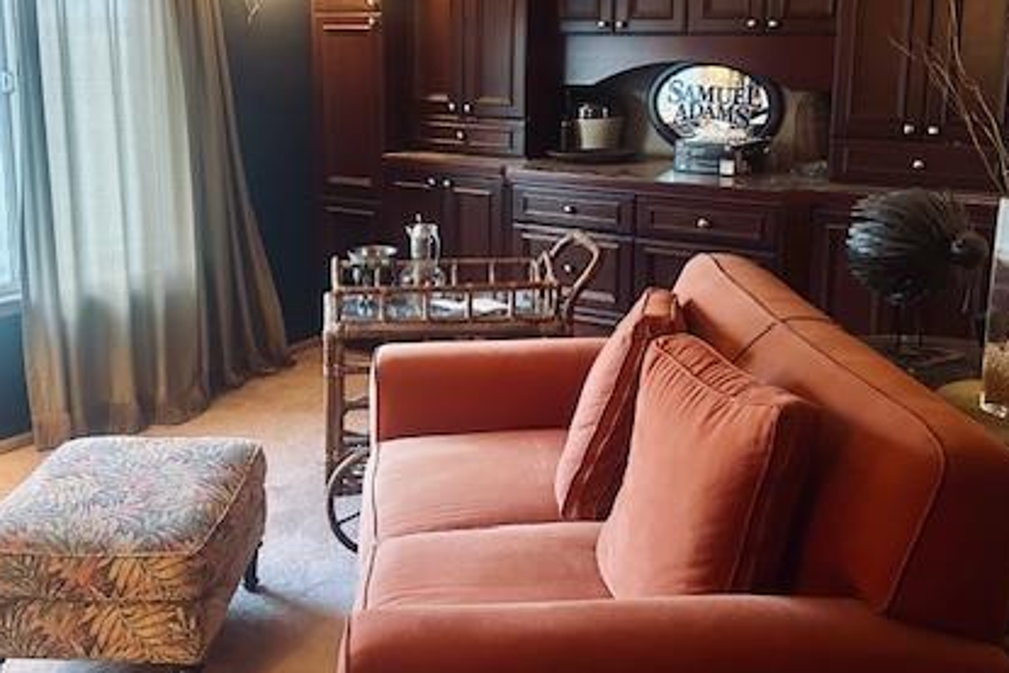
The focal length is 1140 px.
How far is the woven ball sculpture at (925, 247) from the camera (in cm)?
243.8
